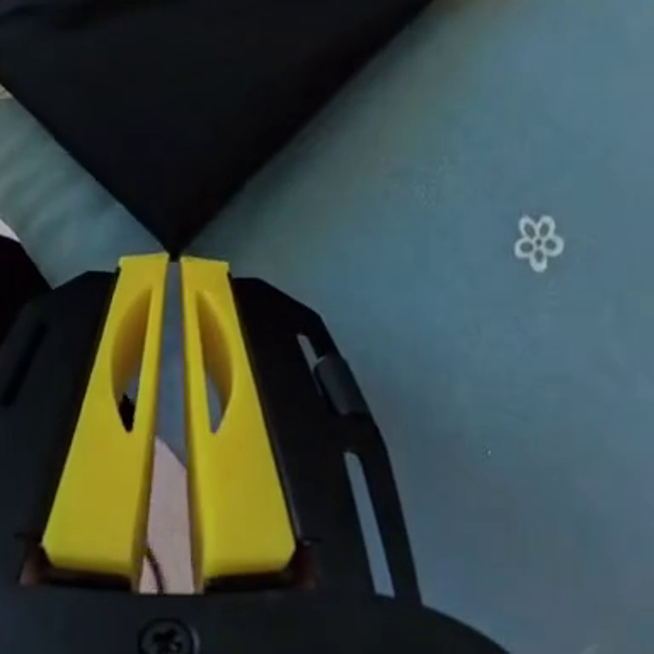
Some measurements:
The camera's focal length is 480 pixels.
quick q: the surface at (x=321, y=278) under 0.1 m from the cam? Reply YES or NO. NO
quick q: the surface at (x=474, y=133) under 0.19 m from the cam? Reply YES or NO. NO
quick q: the surface at (x=569, y=406) under 0.33 m from the cam? Reply YES or NO. YES
quick q: the surface at (x=43, y=167) under 0.55 m from the cam? Reply YES or NO. YES
quick q: the surface at (x=67, y=70) under 0.1 m from the cam? Reply YES or NO. NO
